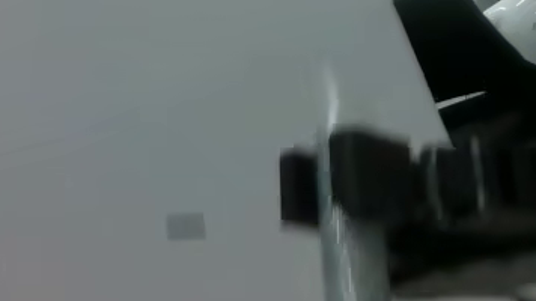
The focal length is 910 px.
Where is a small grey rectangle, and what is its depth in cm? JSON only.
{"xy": [184, 226], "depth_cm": 70.0}
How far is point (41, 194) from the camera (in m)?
0.741
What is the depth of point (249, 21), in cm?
68.7
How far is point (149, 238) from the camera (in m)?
0.709
